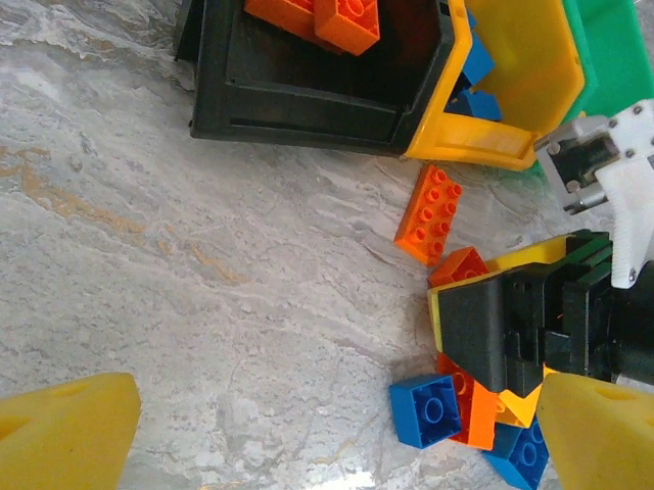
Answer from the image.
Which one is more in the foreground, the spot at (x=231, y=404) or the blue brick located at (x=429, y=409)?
spot at (x=231, y=404)

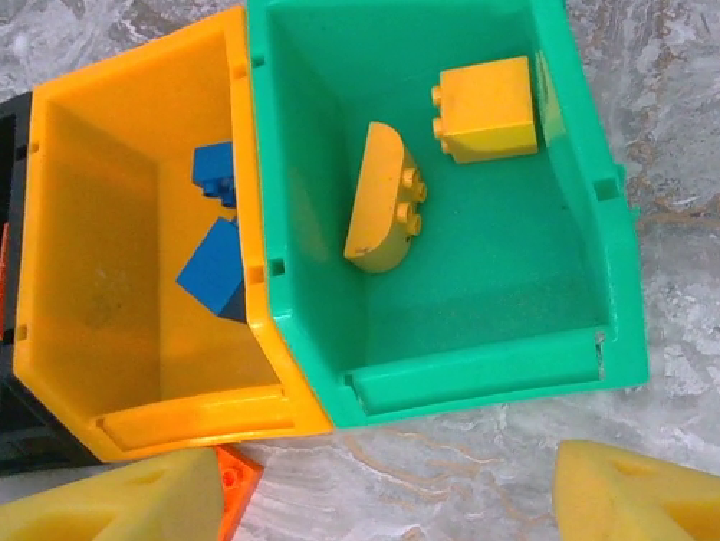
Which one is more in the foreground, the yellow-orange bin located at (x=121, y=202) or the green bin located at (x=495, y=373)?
green bin

